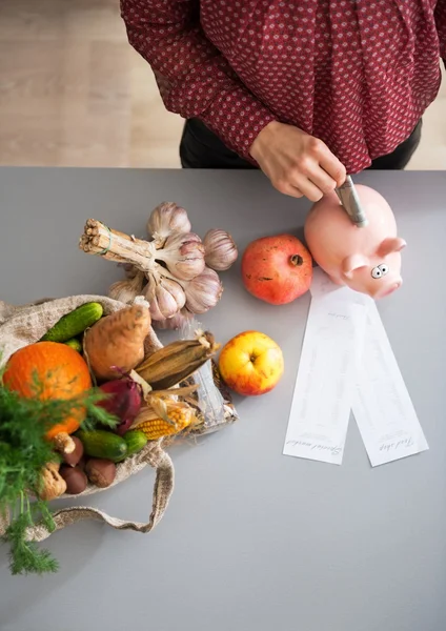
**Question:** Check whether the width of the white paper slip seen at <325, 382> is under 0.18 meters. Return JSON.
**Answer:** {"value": true}

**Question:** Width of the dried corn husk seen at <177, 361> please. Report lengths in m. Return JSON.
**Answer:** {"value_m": 0.04}

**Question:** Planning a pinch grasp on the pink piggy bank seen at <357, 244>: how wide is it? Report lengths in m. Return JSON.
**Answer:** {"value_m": 0.11}

